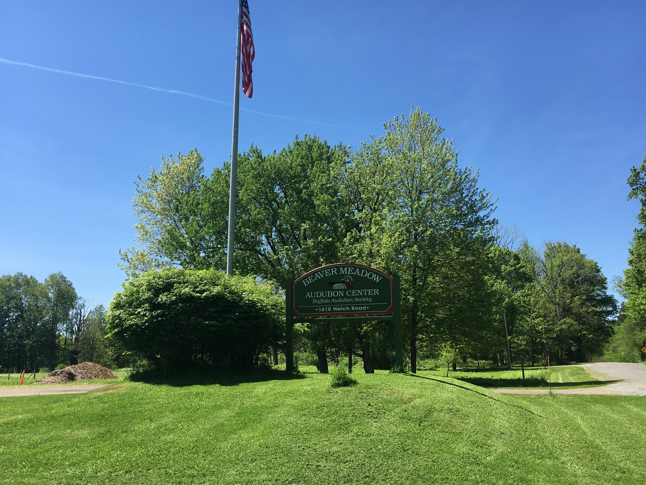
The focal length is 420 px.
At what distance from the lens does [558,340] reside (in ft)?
156

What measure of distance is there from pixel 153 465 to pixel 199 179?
25.5m

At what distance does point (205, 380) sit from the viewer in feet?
41.3

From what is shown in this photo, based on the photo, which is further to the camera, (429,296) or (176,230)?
(176,230)

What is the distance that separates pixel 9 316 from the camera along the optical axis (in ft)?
192

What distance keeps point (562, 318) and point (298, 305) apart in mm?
47092

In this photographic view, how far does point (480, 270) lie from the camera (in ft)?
71.5

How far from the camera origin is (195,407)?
952 cm

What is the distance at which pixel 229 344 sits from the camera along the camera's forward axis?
1401 cm

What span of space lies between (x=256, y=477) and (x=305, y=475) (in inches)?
29.0

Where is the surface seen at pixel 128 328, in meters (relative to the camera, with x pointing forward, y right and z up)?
(13.38, -6.29, -2.77)

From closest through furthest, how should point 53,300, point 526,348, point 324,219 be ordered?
point 324,219
point 526,348
point 53,300

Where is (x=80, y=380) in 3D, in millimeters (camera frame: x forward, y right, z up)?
(16354, -9562, -5427)

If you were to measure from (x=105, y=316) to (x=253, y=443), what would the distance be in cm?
929

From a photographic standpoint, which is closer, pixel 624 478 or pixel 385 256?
pixel 624 478

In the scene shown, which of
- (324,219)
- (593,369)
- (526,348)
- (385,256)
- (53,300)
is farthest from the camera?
(53,300)

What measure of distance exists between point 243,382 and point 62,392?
5.57 metres

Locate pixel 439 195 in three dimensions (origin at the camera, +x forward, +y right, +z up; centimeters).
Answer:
(2125, 589, 237)

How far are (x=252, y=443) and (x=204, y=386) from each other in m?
4.89

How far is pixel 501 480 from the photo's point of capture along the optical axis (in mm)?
6636

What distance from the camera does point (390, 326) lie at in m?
19.9

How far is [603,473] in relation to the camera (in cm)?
733

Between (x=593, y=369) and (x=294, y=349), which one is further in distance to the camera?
(x=593, y=369)
